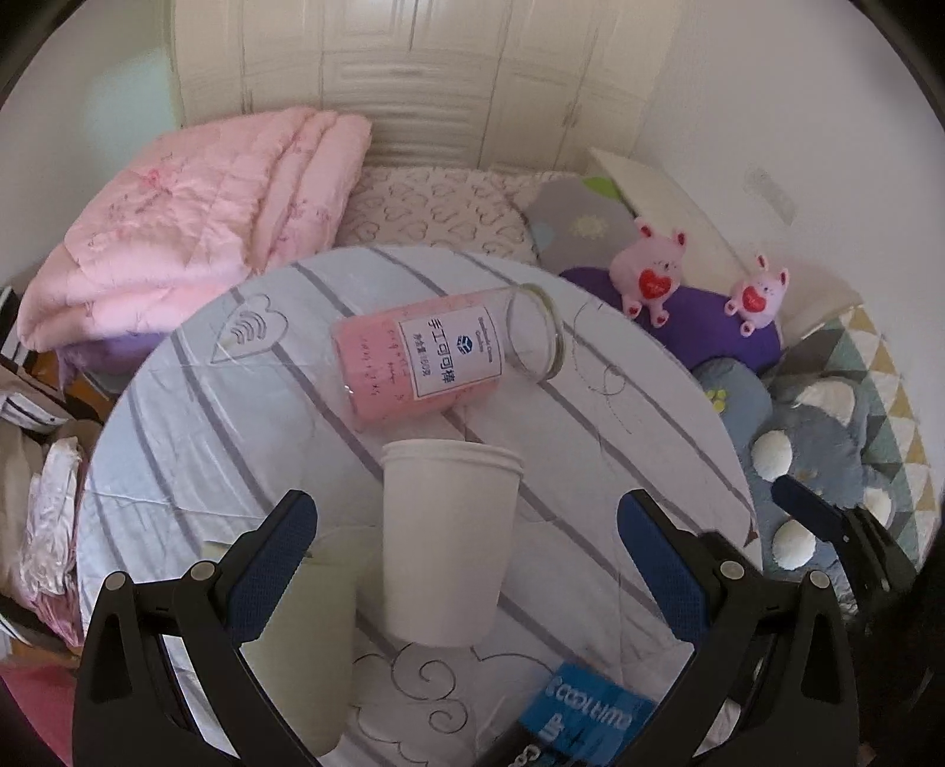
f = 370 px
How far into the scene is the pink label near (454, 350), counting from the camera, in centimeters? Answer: About 18.8 centimeters from the camera.
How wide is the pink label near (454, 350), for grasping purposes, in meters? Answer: Close to 0.050 meters.
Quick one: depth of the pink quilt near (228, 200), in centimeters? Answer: The pink quilt near (228, 200) sits about 58.9 centimeters away.
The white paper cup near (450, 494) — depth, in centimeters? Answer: It's 13.7 centimeters away.
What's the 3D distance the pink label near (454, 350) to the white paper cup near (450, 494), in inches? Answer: Just about 3.1 inches.
